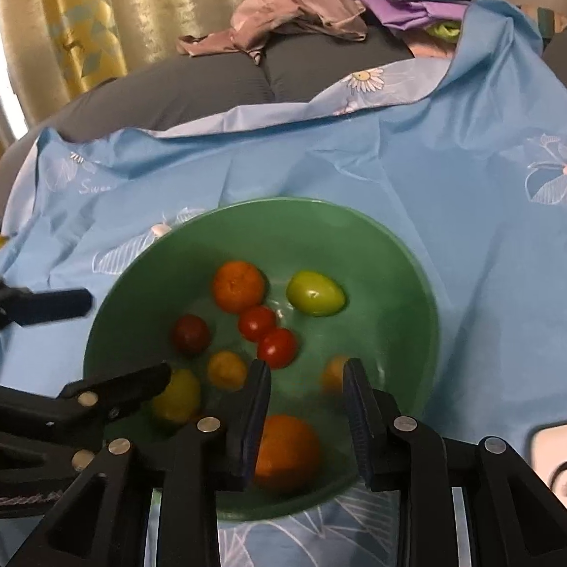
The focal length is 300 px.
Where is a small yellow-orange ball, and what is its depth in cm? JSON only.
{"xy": [226, 369], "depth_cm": 19.3}
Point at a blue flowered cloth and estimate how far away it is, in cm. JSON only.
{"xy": [508, 226], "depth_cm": 28.6}
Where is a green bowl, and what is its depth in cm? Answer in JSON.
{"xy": [385, 257], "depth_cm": 18.0}
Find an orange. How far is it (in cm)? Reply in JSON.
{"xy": [286, 450], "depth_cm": 13.6}
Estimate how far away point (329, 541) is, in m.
0.129
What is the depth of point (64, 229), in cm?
35.2
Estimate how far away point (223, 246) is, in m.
0.230
